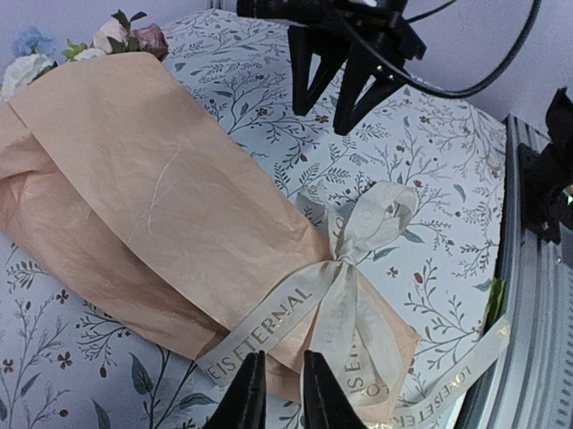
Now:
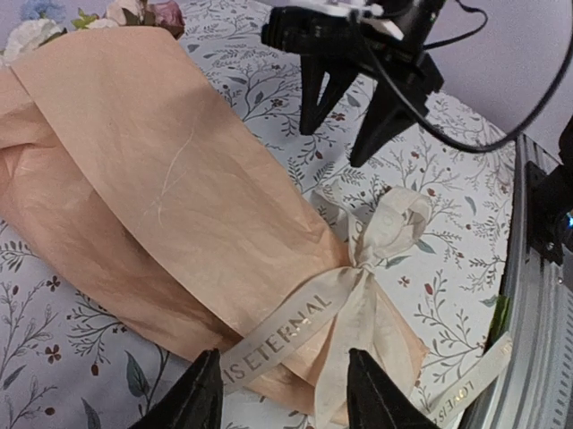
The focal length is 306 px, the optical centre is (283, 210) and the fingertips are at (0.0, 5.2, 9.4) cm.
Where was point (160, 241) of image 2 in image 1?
[151, 249]
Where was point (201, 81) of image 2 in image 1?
[187, 99]
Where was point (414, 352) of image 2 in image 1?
[402, 340]
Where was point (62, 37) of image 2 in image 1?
[53, 70]
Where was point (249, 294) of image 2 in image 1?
[233, 291]
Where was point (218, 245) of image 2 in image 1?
[204, 249]
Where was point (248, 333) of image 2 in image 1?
[234, 327]
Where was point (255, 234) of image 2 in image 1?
[239, 237]
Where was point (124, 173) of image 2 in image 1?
[116, 191]
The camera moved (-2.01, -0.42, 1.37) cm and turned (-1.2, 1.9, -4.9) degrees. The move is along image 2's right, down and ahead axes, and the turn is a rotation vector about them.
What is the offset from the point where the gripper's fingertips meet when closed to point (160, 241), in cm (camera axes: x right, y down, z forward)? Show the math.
Match in image 1: (151, 249)
Lens distortion: too large to triangulate
Depth by eye ≈ 15.3 cm
Right of the camera ≈ -6.6 cm
Down from the camera ≈ 1.6 cm
From the fingertips = (right, down, depth) − fingertips = (-6.6, 1.6, 15.3) − (0.0, 5.2, 9.4) = (-6.6, -3.6, 5.9) cm
Is that point where the fingertips would close? no
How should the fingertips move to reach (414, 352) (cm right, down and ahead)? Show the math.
Match in image 1: (402, 340)
Lens distortion: too large to triangulate
Depth by eye ≈ 19.1 cm
Right of the camera ≈ 9.4 cm
Down from the camera ≈ 10.3 cm
From the fingertips = (right, down, depth) − fingertips = (9.4, 10.3, 19.1) − (0.0, 5.2, 9.4) = (9.4, 5.1, 9.7) cm
Is that point where the fingertips would close? no
